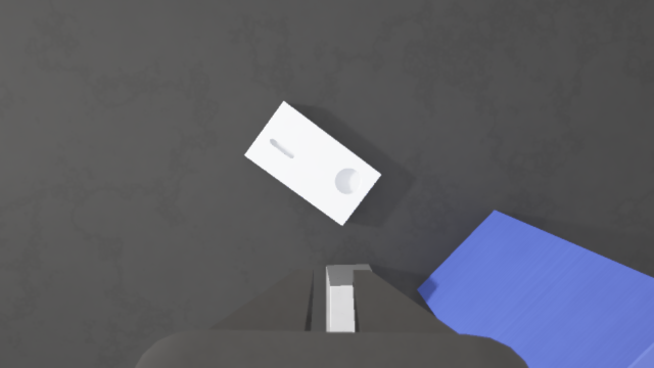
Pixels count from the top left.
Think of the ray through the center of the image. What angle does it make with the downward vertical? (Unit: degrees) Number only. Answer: 8
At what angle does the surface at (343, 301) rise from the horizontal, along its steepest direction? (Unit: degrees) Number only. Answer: 0
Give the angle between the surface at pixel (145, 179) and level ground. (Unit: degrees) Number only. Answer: 0
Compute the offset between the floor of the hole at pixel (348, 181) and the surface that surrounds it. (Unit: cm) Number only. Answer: 0.7
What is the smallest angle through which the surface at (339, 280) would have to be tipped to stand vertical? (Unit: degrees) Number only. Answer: 0
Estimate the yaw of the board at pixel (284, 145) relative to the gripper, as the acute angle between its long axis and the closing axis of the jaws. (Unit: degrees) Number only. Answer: 36
